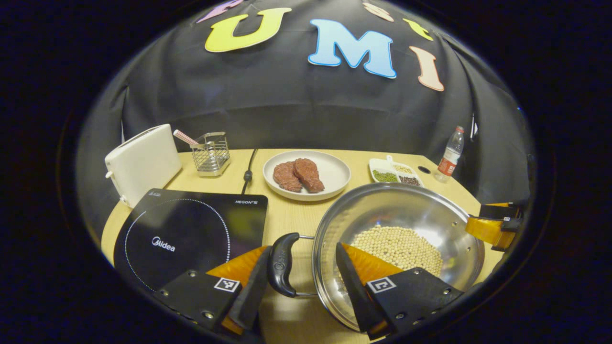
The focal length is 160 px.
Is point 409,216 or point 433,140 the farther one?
point 433,140

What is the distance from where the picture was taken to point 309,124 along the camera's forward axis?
1.771ft

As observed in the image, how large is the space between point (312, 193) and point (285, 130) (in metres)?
0.332

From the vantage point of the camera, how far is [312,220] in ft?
0.881

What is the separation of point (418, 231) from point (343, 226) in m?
0.158

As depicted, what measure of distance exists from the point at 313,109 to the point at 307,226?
1.479 ft

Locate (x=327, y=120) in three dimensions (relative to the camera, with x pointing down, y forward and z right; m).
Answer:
(-0.235, 0.536, 0.077)

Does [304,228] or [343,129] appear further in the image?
[343,129]

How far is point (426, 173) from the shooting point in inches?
17.14

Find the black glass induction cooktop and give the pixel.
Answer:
(191,234)

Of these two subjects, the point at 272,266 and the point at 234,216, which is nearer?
the point at 272,266

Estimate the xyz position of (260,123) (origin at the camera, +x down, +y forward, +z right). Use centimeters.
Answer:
(-22.0, 51.2, -17.0)

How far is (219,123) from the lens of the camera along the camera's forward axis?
0.480 metres

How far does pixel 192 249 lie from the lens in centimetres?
13.6

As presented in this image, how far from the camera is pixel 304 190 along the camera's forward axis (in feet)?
1.112

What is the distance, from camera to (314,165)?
396mm

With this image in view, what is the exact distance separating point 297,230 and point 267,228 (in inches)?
2.04

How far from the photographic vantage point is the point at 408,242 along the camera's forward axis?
0.192m
